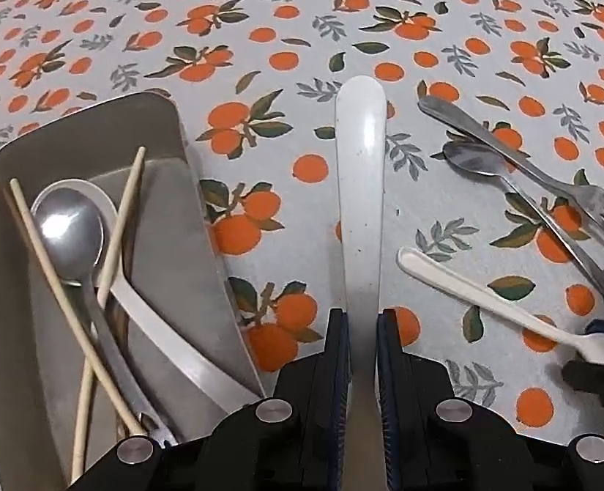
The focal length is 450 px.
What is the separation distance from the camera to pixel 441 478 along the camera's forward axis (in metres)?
0.067

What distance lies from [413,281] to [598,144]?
0.186 metres

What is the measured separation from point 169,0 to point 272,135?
210mm

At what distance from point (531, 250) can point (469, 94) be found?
0.419 feet

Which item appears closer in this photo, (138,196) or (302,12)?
(138,196)

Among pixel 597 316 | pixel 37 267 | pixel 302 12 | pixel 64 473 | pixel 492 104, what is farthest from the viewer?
pixel 302 12

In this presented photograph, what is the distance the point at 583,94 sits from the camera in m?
0.295

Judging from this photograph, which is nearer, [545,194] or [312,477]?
[312,477]

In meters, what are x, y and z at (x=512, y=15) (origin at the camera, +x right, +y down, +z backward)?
(0.191, -0.214, -0.346)

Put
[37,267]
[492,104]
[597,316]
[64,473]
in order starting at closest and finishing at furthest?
[64,473]
[597,316]
[37,267]
[492,104]

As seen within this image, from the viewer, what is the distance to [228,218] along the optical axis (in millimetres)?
250

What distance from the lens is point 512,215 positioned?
0.244 m

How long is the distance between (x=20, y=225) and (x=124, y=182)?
7.0 centimetres

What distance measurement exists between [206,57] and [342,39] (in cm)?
10.6

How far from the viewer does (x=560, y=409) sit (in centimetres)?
18.9

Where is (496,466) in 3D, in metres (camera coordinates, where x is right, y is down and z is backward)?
(0.031, 0.037, -0.063)

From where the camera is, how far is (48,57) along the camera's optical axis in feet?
1.099

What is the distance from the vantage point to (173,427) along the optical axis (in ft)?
0.637

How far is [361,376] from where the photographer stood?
0.393ft

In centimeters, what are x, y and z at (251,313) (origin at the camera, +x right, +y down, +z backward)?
(-2.6, 3.4, -22.4)

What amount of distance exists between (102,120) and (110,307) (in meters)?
0.101

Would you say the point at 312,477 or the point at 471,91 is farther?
the point at 471,91

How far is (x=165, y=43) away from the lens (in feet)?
1.084
